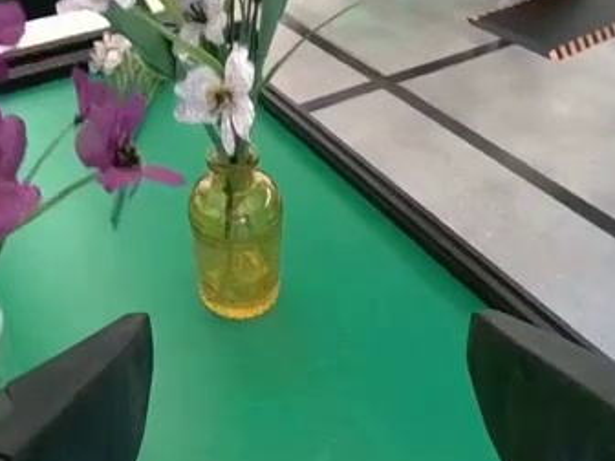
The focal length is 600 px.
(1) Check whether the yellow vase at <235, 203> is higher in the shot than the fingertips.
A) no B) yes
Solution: B
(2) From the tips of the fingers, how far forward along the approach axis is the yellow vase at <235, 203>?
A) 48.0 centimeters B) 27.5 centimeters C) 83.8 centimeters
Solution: B
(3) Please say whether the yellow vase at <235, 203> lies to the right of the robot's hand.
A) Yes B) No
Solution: B
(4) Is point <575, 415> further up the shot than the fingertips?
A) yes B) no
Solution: B
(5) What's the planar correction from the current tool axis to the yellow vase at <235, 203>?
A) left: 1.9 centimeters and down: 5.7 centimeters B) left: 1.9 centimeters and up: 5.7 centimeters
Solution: A
